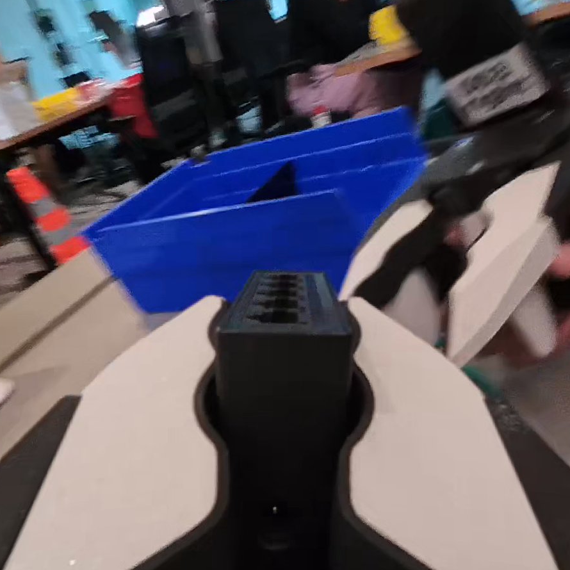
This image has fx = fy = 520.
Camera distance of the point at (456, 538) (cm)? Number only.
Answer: 6.5
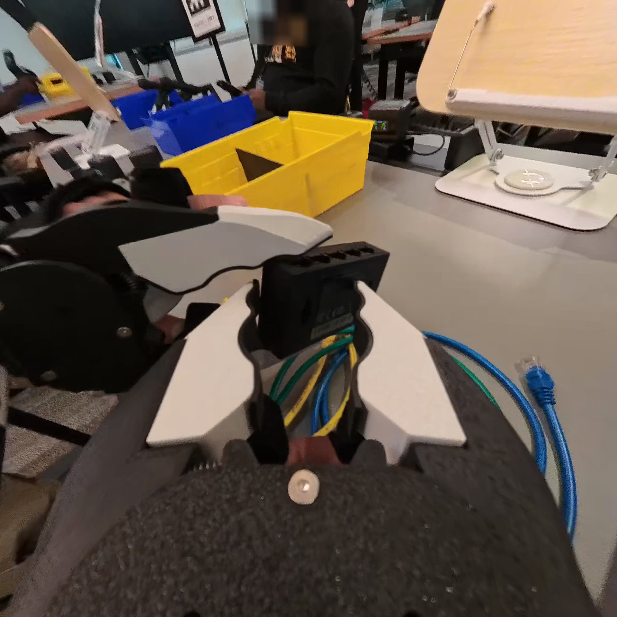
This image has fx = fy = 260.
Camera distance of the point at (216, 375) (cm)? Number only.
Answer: 7.8
